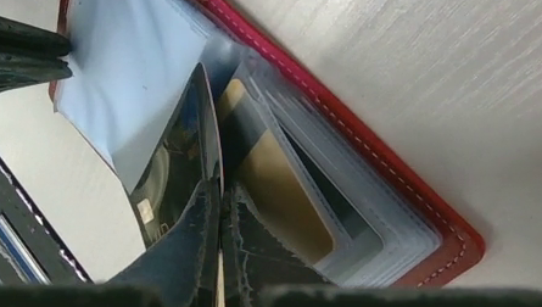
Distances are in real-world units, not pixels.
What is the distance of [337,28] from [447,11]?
28 millimetres

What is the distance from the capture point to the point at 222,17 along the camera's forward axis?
0.15m

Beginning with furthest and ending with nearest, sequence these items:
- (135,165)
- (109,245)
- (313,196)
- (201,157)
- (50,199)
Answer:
(50,199) > (109,245) > (135,165) > (201,157) > (313,196)

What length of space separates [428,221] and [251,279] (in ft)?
0.23

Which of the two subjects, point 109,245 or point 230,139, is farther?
point 109,245

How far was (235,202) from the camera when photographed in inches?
4.78

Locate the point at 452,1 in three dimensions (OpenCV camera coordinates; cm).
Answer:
(3.9, -3.3, 11.6)

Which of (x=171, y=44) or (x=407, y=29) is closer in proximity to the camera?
(x=407, y=29)

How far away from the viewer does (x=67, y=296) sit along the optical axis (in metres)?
0.03

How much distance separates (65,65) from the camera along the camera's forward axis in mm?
191

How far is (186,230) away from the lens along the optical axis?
0.10 meters

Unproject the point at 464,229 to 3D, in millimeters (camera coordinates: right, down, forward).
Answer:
(47, 18, 134)

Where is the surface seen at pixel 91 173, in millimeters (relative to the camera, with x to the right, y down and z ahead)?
(-83, 9, 240)

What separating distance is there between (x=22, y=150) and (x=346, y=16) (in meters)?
0.21

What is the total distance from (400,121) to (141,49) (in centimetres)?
8.5

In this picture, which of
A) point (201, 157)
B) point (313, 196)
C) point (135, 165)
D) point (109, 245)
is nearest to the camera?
point (313, 196)

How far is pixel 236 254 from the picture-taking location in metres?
0.09

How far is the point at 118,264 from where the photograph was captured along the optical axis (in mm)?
260

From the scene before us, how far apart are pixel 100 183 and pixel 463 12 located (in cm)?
17.8

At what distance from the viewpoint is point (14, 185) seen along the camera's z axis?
0.985 feet

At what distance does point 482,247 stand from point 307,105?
0.06m

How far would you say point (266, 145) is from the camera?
0.14m

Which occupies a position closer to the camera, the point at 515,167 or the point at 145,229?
the point at 515,167
